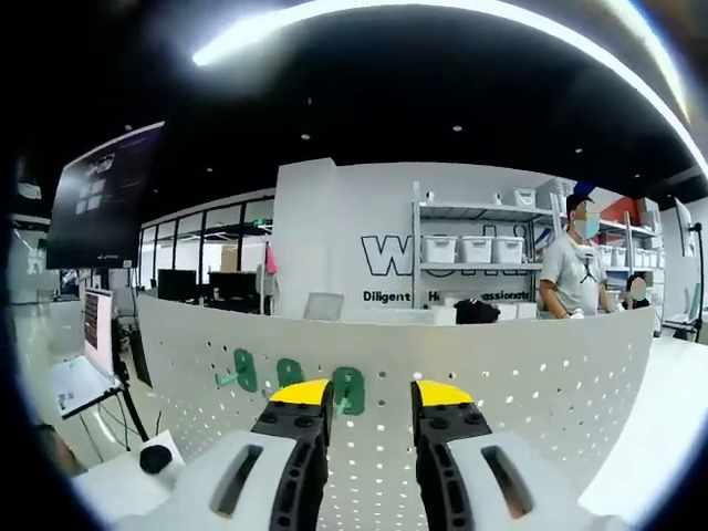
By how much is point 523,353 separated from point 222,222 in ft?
15.263

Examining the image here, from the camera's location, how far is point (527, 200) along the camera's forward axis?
6.563 ft

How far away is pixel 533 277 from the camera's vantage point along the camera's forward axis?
2387 millimetres

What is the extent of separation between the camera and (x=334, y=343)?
0.549ft

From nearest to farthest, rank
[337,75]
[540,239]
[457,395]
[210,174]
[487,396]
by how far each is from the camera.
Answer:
[457,395] → [487,396] → [337,75] → [540,239] → [210,174]

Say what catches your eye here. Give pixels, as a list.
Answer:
- person (573, 277)

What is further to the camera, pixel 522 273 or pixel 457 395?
pixel 522 273

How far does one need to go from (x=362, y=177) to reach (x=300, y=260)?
1283mm

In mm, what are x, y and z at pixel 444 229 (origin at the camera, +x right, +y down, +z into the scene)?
(898, -492, 2607)

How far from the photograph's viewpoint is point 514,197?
6.705 feet

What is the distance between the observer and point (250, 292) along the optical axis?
3.025 meters

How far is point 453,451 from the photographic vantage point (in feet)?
0.168

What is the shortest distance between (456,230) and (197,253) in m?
4.597

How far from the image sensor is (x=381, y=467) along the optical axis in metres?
0.160

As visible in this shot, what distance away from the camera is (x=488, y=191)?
8.228 feet

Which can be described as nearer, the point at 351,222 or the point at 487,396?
the point at 487,396

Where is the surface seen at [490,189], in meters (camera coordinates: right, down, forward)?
(1.534, -1.020, 2.502)

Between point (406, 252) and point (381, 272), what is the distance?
1.228 feet
